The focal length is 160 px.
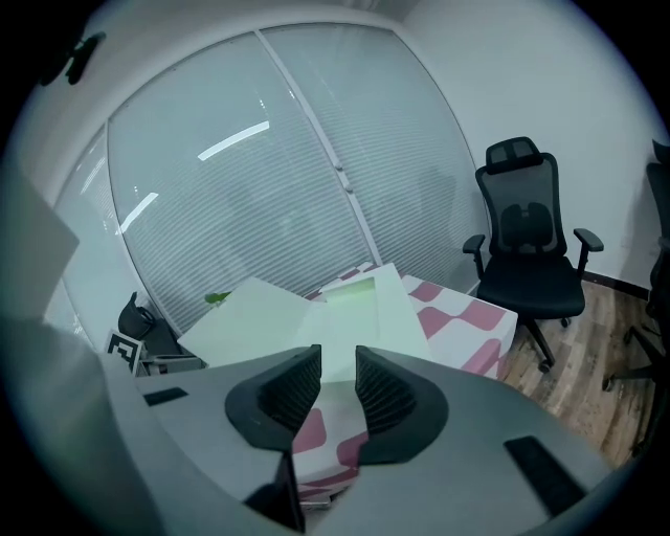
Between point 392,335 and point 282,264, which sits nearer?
point 392,335

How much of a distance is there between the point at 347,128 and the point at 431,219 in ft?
2.199

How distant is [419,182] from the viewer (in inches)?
29.94

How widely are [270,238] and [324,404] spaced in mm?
615

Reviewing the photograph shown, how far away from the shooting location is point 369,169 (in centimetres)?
67.9

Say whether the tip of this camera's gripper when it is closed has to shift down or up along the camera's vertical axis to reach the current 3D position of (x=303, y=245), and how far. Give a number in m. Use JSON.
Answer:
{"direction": "up", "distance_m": 0.151}

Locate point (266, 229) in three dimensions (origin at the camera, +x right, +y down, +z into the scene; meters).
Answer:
(-0.303, -0.161, 0.627)

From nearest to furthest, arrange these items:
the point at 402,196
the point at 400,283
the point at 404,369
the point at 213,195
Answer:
1. the point at 404,369
2. the point at 400,283
3. the point at 213,195
4. the point at 402,196

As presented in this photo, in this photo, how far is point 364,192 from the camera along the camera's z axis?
2.281 ft

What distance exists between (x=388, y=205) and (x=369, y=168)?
0.208m

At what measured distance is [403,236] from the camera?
794 millimetres

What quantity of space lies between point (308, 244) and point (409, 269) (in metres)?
0.569

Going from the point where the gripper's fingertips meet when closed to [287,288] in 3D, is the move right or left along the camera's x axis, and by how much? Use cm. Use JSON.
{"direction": "left", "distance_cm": 22.3}

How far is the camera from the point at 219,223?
56.3 cm

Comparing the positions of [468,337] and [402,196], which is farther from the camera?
[402,196]

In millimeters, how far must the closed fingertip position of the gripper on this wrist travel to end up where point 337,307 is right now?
368

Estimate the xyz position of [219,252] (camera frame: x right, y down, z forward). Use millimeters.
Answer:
(-510, -64, 586)

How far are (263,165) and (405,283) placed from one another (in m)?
0.708

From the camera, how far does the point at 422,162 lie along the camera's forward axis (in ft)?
2.438

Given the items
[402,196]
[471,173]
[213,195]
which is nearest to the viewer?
[213,195]

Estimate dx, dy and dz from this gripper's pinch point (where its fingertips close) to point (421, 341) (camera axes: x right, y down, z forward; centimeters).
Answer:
(11.4, 4.2, 7.1)

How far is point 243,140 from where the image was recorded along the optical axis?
514 millimetres

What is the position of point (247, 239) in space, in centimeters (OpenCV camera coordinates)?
(-38.3, -12.1, 61.2)

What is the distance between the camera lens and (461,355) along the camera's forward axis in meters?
0.179

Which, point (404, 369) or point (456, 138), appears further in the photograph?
point (456, 138)

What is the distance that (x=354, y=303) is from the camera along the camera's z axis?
446 millimetres

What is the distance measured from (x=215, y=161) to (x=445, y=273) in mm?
1404
